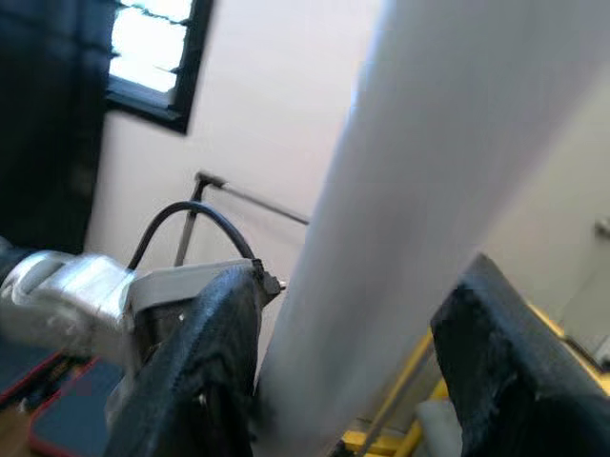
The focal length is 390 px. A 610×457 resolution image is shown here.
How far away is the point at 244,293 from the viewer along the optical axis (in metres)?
0.085

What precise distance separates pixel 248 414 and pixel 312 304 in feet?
0.091

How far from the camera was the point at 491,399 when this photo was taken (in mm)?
64

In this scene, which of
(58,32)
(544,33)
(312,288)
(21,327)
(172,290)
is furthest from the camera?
(58,32)

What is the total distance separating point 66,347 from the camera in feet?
0.853

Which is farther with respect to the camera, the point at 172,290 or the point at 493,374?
the point at 172,290

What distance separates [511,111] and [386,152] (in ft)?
0.057

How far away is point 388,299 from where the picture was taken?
0.206ft

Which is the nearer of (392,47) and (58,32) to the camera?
(392,47)

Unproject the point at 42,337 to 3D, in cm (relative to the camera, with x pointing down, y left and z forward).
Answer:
(7.9, 18.2, 26.1)

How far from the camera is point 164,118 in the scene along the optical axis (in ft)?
3.086

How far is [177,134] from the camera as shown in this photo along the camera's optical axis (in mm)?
944

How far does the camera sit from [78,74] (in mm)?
944

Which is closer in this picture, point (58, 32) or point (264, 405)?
point (264, 405)

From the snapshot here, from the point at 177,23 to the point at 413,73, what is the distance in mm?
1010

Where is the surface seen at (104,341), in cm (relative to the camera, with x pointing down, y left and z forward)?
(7.9, 13.5, 25.2)

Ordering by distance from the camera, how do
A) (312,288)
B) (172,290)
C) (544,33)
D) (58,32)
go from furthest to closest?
1. (58,32)
2. (172,290)
3. (312,288)
4. (544,33)

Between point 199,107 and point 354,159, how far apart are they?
3.093 feet

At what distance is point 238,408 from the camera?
0.066 meters

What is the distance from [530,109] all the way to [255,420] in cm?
7.6

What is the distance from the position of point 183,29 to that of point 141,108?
0.703 ft

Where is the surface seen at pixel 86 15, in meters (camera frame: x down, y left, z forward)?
(-0.499, 0.531, 0.913)

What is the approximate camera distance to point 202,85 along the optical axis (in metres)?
0.912
